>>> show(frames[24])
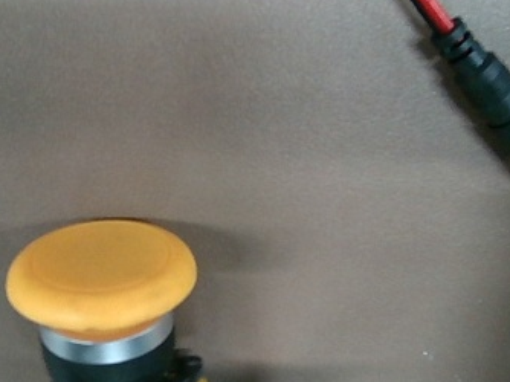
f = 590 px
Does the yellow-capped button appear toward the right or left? left
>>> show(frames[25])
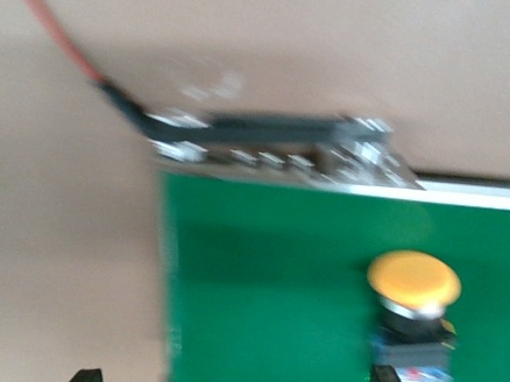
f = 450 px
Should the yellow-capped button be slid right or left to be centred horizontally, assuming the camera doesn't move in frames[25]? left
